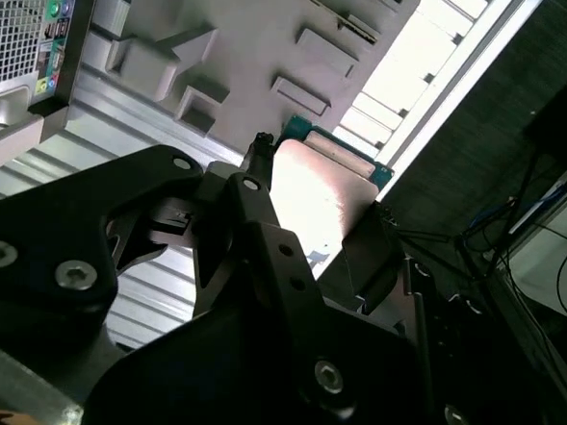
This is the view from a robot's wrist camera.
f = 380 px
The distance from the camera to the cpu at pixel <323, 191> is 6 inches.
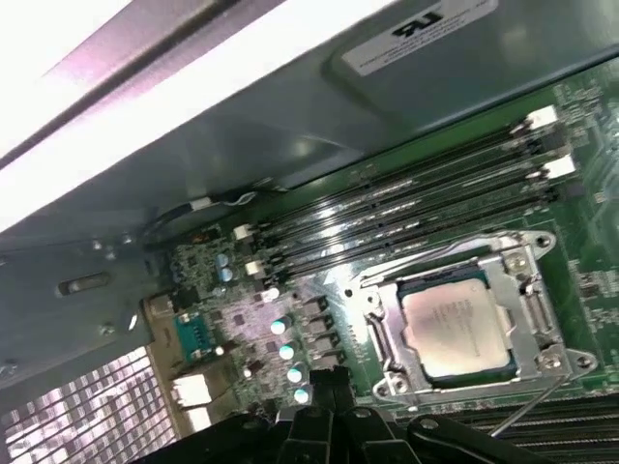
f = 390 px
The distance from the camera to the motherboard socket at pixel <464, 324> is 7 inches.
